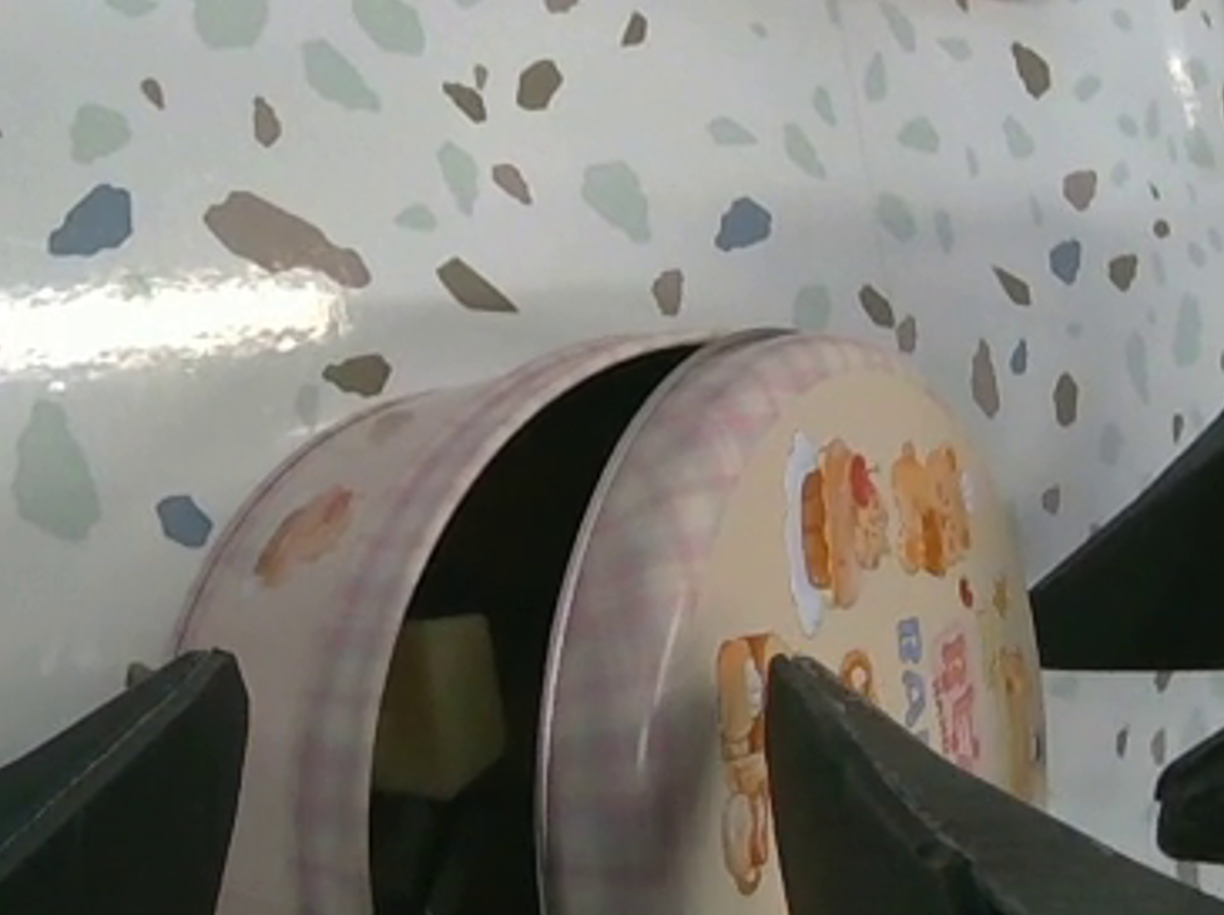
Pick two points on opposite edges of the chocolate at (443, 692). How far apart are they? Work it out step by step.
Real size ≈ 2.8 cm
Edge pixels: (436, 799), (449, 619)
Size in pixels = √((449 - 436)² + (799 - 619)²) = 180 px
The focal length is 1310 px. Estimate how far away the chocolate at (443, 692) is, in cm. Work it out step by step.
Distance = focal length × real size / size in pixels = 1310 × 2.8 / 180 = 20.4 cm
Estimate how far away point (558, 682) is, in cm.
15.3
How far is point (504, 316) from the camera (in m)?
0.254
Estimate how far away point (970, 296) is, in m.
0.351
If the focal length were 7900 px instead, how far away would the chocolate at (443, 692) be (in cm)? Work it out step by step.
Distance = focal length × real size / size in pixels = 7900 × 2.8 / 180 = 122.9 cm
